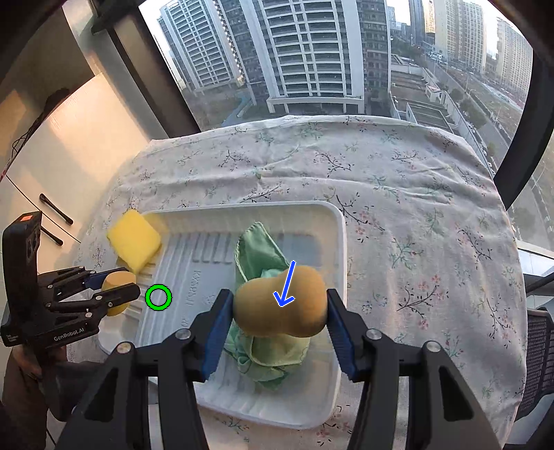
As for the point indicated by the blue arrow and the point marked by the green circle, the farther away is the point marked by the green circle.
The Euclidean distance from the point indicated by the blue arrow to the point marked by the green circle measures 18.9 cm.
